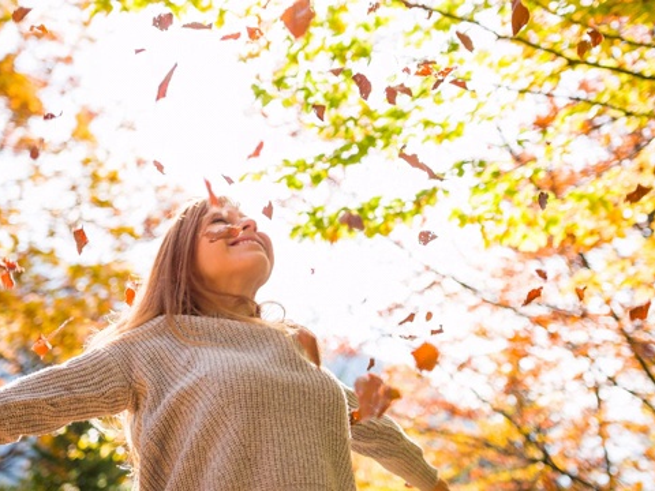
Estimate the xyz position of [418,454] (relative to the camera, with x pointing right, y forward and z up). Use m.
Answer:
(0.29, 2.57, -0.66)

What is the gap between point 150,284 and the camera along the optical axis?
2433mm

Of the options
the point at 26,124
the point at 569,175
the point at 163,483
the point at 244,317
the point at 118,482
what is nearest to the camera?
the point at 163,483

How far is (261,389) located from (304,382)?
0.15 m

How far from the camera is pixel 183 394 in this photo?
6.70 ft

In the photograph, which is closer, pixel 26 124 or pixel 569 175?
pixel 569 175

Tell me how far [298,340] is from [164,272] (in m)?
0.45

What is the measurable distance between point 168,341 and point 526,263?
606cm

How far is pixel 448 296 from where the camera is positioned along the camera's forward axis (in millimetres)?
7570

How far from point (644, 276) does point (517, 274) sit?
11.4 ft

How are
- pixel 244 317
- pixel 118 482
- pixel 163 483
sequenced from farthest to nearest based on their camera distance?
pixel 118 482 → pixel 244 317 → pixel 163 483

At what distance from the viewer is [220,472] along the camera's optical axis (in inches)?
75.2

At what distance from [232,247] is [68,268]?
535 centimetres

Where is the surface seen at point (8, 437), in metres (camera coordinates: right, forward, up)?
(-0.74, 1.88, -0.45)

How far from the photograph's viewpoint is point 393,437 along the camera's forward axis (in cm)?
254

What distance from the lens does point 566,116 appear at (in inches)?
154

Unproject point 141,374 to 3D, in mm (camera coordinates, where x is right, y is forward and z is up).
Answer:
(-487, 2116, -337)

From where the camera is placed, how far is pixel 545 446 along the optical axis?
7.67 m

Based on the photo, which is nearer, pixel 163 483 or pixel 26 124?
pixel 163 483

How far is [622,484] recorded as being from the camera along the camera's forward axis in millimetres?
7561

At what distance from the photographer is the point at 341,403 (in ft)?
7.23

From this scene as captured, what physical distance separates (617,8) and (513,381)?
16.7ft

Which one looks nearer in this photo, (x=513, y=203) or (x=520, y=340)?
(x=513, y=203)
